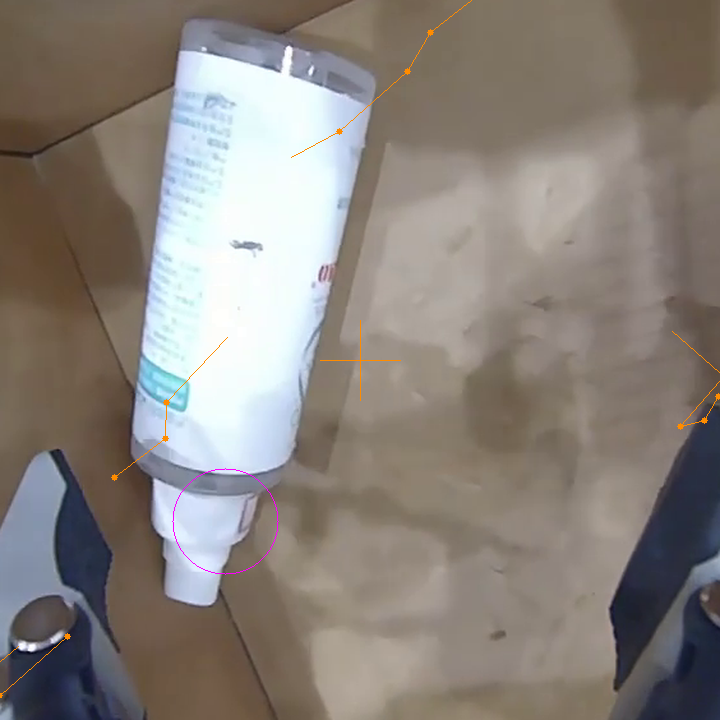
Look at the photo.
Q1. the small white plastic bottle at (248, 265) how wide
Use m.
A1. 0.041

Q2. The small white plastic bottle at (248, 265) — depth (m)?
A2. 0.133

